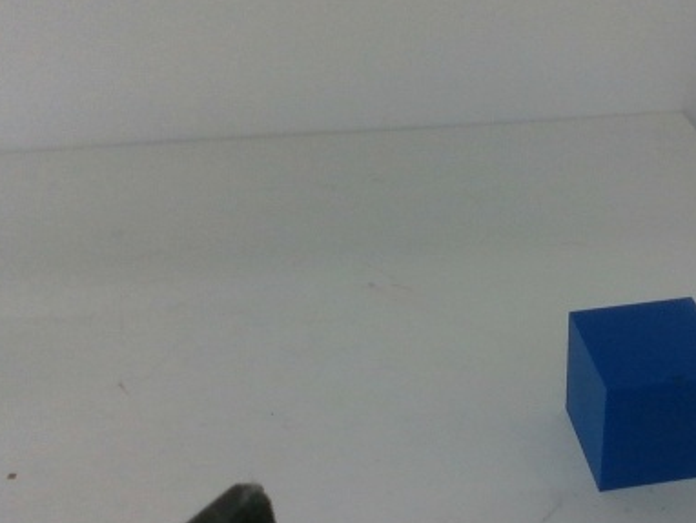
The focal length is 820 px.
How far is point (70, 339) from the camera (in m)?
0.404
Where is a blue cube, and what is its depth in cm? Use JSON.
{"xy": [656, 392], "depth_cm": 28.9}
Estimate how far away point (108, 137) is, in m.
0.614
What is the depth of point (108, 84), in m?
0.594
